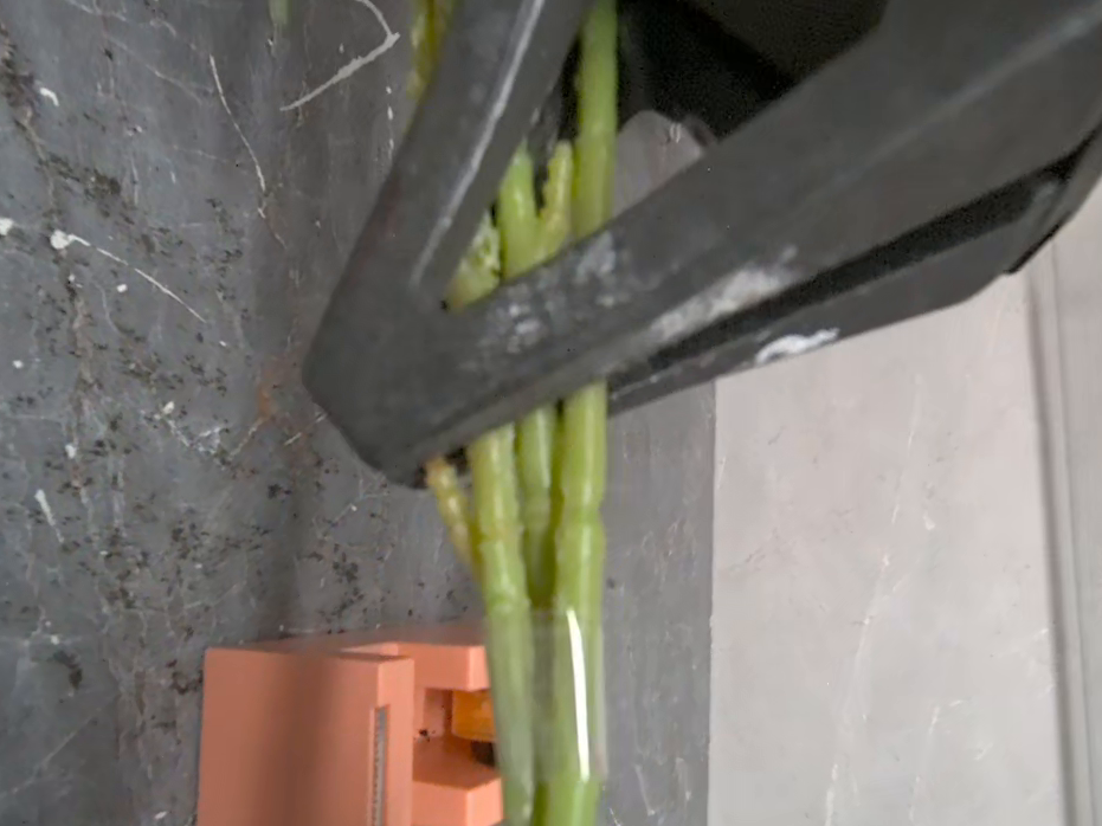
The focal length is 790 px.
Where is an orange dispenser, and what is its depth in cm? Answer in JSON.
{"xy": [340, 722], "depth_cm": 16.9}
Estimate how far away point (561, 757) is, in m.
0.069
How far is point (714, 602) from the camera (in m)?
0.555
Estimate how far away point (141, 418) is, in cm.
18.1
